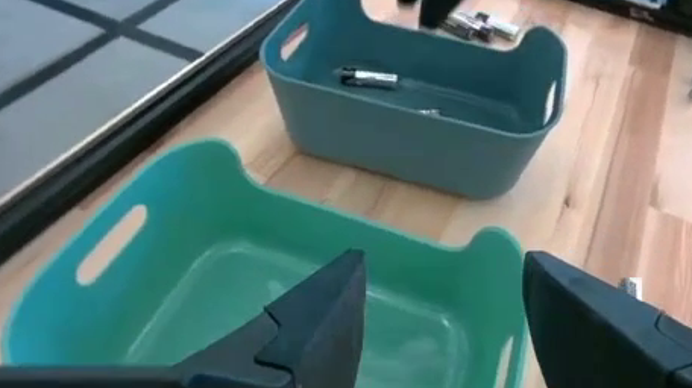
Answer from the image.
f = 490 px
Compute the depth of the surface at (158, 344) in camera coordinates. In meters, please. ~0.284 meters.
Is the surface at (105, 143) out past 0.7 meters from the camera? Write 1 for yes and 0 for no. 0
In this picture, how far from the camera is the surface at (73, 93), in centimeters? ~177.6 centimeters.
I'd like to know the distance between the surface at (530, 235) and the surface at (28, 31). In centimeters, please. ~225.8 centimeters.
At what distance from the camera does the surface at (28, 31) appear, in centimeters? ~202.7 centimeters.
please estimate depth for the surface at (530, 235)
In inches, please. ~13.2 inches.
